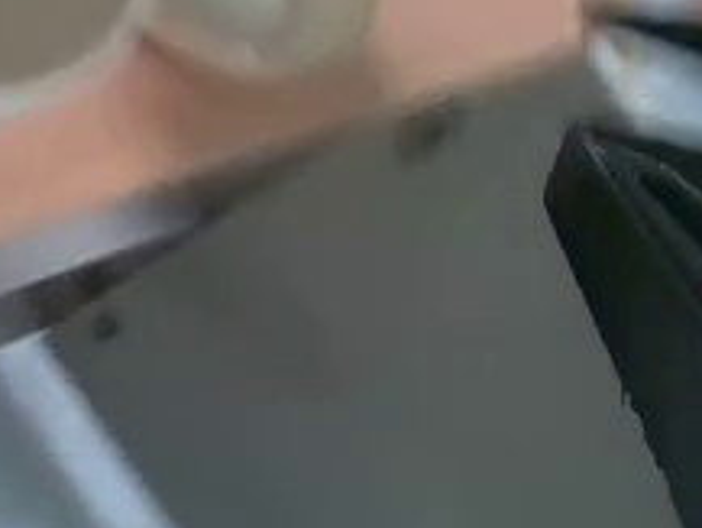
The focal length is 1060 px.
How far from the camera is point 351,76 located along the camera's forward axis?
38.9cm

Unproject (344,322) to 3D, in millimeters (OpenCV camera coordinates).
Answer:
(-9, 43, 810)

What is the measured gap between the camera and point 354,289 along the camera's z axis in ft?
2.587

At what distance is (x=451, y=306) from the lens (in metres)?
0.746

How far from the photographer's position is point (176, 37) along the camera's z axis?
1.078 feet

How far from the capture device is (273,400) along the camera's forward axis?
894 millimetres

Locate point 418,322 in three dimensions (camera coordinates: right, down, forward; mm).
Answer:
(42, 40, 769)

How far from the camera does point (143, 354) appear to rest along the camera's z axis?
3.197 feet

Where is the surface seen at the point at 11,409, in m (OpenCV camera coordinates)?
(-0.362, 0.158, 1.089)

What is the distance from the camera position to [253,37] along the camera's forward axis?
14.07 inches

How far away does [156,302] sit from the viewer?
93.0cm

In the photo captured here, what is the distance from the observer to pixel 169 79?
1.054 ft
